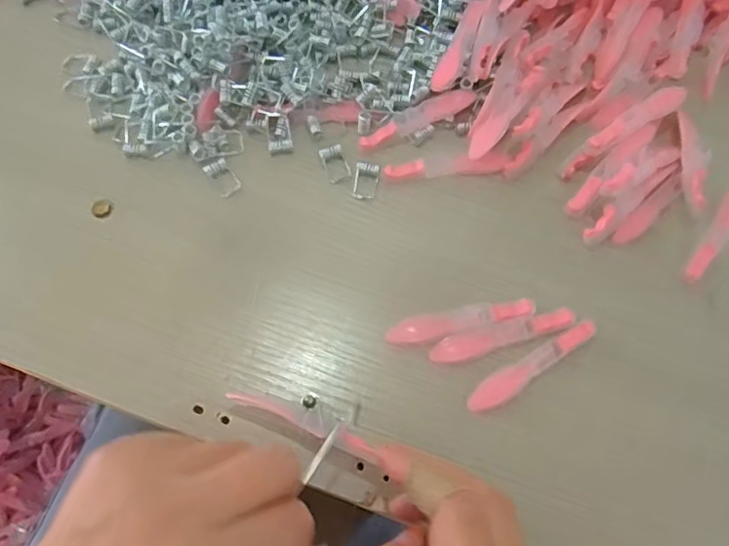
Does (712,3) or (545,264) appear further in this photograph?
(712,3)

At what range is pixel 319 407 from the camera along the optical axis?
0.876 feet

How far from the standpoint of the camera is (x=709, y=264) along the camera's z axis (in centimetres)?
33.0

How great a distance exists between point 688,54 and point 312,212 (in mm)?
262

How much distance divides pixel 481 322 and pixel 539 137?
0.404ft

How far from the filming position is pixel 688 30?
0.39 meters

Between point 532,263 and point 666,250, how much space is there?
0.07m

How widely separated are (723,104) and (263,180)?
30.0 cm

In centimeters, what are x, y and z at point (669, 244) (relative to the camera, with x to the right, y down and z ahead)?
(17.3, -1.6, 33.8)

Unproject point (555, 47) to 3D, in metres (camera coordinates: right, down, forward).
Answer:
(0.121, -0.143, 0.376)

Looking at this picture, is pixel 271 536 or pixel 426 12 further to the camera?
pixel 426 12

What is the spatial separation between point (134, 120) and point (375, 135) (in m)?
0.14

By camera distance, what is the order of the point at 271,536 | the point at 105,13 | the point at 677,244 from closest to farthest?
the point at 271,536 → the point at 677,244 → the point at 105,13

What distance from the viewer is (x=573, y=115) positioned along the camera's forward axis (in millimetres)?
360

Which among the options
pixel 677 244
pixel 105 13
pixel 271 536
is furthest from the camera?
pixel 105 13

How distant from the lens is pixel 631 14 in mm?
380

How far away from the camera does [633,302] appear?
1.104ft

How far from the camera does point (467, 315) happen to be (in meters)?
0.31

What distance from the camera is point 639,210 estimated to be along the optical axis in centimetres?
34.3

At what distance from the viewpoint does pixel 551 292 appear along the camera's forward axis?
34.7cm

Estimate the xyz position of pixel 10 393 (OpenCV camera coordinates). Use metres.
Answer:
(-0.437, 0.149, 0.706)

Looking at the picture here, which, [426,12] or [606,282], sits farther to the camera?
[426,12]

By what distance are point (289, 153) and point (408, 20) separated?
125 millimetres
